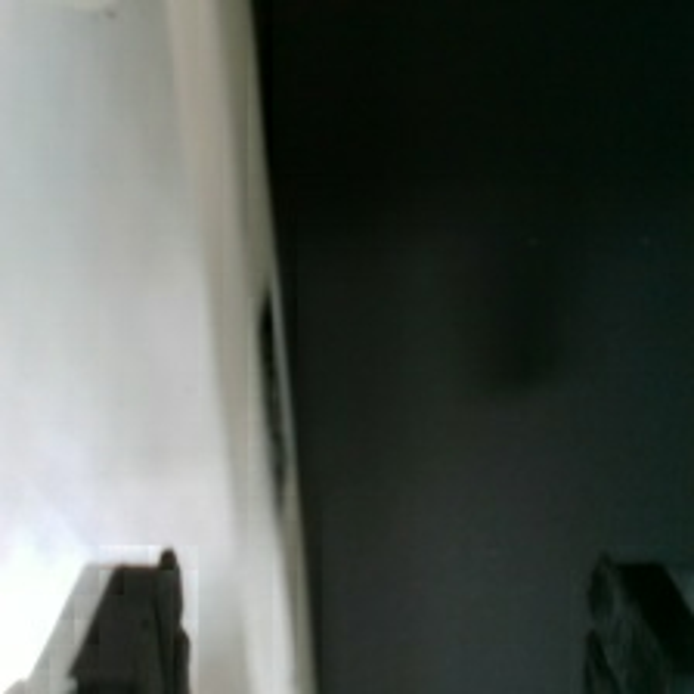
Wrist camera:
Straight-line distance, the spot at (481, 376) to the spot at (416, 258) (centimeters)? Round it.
2

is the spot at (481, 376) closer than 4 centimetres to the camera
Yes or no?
no

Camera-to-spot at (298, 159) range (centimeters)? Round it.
10

